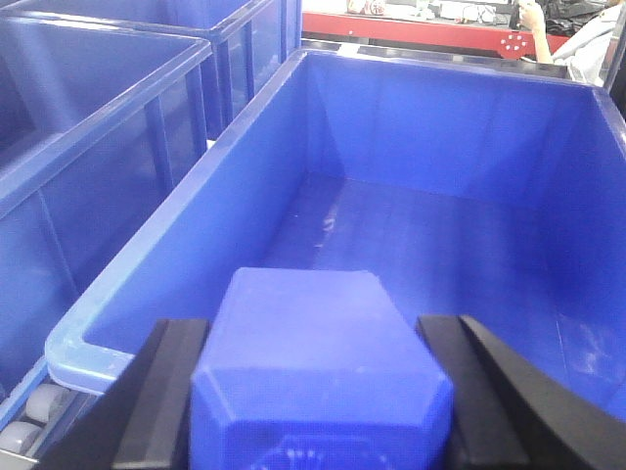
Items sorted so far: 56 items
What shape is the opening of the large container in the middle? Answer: Roughly rectangular
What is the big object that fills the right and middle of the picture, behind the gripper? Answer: An empty blue bin
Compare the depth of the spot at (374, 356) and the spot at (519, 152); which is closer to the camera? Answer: spot at (374, 356)
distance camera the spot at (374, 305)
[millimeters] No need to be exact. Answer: 99
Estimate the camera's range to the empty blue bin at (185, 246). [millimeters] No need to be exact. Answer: 345
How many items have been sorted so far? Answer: So far, 56 items have been sorted.
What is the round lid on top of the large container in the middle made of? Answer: The large container has no lid; its top is open.
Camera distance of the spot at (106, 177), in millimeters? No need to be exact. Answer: 456
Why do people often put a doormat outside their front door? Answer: It lets people wipe dirt and water off their shoes before going inside.
